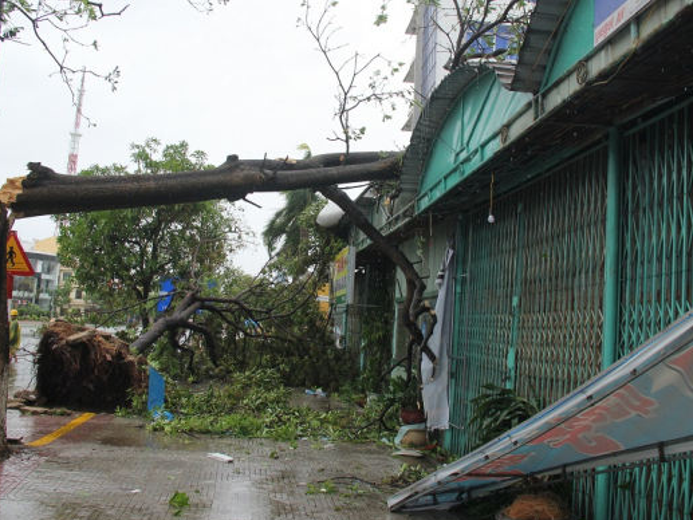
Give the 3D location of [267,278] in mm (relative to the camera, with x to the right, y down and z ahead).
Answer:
(-1856, 425, 16488)

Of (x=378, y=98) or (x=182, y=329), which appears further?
(x=182, y=329)

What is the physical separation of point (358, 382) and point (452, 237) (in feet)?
21.9

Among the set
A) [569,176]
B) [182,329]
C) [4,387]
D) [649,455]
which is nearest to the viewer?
[649,455]

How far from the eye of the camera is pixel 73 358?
36.3 feet

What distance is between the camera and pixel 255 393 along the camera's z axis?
11.9 metres

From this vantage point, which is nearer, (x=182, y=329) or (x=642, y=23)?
(x=642, y=23)

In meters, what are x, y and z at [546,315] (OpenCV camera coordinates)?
(1.82, 0.51, 6.33)

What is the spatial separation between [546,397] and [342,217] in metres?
9.62

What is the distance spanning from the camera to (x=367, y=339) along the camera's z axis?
15058mm

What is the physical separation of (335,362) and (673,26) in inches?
538

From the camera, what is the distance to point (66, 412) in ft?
35.8

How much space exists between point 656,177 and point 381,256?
1199cm

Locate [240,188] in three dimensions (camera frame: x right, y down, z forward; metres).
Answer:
(-1.26, -0.86, 8.36)

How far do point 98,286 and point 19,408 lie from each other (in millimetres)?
11500

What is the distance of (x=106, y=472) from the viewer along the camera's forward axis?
7.02 meters

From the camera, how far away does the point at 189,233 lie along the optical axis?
2328 centimetres

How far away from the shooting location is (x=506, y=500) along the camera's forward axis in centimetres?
580

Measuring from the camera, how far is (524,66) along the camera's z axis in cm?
518

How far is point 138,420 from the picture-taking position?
35.2 feet

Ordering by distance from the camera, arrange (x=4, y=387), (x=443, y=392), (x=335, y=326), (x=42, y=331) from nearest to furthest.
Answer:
(x=4, y=387) < (x=443, y=392) < (x=42, y=331) < (x=335, y=326)

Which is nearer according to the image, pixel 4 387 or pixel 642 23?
pixel 642 23

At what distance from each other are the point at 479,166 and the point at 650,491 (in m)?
3.22
